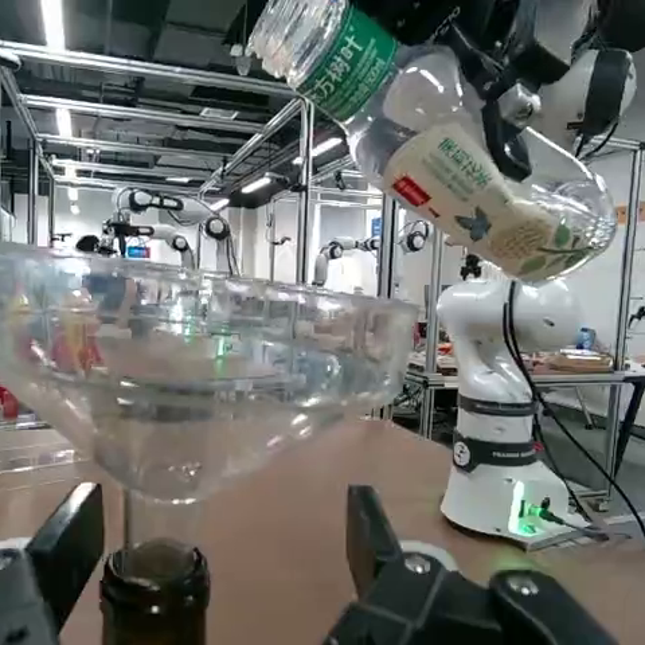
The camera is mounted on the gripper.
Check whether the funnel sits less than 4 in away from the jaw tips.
yes
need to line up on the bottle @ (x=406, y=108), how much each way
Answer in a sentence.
Translate 3.9 in right and 6.5 in up.
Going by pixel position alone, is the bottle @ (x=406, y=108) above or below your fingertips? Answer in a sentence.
The bottle @ (x=406, y=108) appears above the fingertips in the image.
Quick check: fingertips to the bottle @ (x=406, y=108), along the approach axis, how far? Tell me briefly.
7.3 in along the approach axis.
